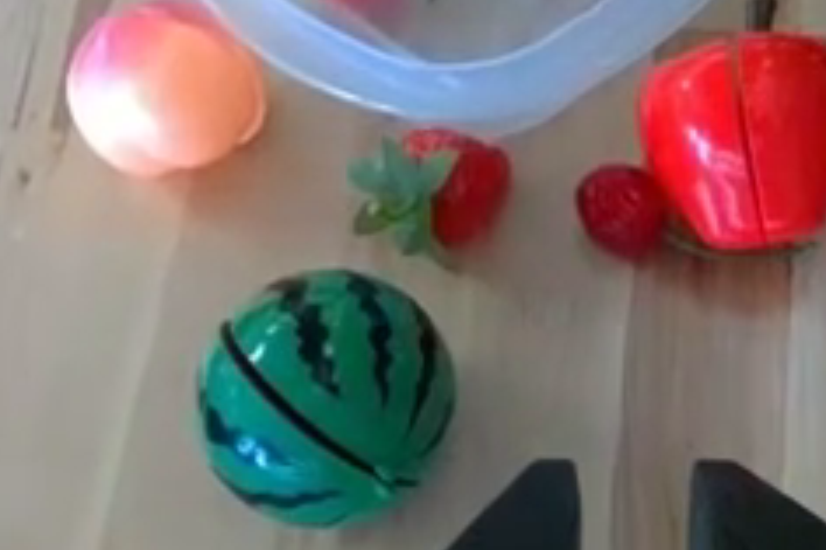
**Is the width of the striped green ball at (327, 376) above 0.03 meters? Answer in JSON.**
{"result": true}

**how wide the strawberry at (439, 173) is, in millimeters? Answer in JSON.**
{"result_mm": 38}

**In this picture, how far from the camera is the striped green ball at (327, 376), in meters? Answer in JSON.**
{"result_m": 0.251}

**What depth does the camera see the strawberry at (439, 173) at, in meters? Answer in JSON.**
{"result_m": 0.304}

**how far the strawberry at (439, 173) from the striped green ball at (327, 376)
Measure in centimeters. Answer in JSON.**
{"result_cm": 7.7}

